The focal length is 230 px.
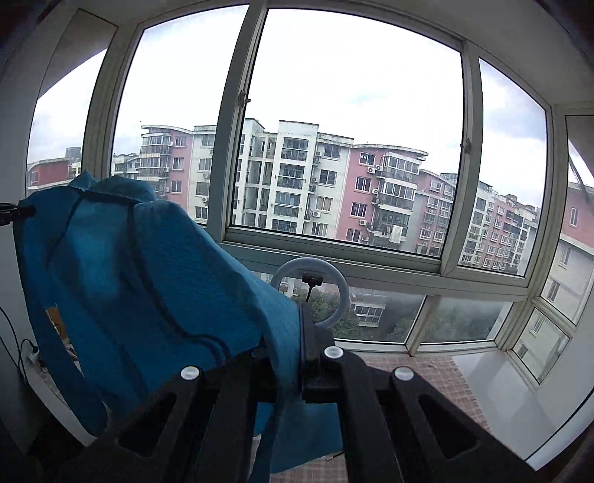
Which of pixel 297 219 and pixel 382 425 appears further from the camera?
pixel 297 219

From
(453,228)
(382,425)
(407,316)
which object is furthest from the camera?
(407,316)

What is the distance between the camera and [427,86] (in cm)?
58.5

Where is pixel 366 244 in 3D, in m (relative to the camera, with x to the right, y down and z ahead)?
(0.253, -0.010, 0.796)

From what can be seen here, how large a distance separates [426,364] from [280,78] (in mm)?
1301

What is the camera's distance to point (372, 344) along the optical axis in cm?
92.3

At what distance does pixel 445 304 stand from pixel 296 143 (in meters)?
0.90

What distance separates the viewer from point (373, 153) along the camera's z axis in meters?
0.69

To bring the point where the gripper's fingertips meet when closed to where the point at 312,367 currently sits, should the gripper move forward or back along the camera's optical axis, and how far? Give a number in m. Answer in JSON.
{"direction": "back", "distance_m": 0.053}

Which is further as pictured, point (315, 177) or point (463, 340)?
point (463, 340)

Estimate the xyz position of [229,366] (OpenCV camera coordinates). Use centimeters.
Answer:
(-2.4, 4.4, 7.3)

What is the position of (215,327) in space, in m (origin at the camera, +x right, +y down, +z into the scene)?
(-0.045, 0.045, 0.117)

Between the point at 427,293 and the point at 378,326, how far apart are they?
0.27 meters

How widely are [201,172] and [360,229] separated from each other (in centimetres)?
60.2

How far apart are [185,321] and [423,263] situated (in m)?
0.85

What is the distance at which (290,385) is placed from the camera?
7.6 centimetres

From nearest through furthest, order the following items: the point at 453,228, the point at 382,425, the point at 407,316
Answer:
the point at 382,425 → the point at 453,228 → the point at 407,316

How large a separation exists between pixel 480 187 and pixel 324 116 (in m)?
0.66

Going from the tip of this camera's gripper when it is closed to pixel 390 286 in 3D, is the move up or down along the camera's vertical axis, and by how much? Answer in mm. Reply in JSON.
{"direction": "down", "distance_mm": 104}

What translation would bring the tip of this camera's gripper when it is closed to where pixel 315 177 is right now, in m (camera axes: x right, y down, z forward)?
(0.062, -0.271, 0.608)

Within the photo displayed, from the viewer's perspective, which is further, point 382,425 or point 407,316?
point 407,316

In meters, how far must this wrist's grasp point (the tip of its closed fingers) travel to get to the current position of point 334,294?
0.74

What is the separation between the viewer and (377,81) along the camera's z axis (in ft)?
1.99

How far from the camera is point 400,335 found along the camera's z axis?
2.999ft

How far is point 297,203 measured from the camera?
2.522 feet

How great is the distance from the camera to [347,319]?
0.90m

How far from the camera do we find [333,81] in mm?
621
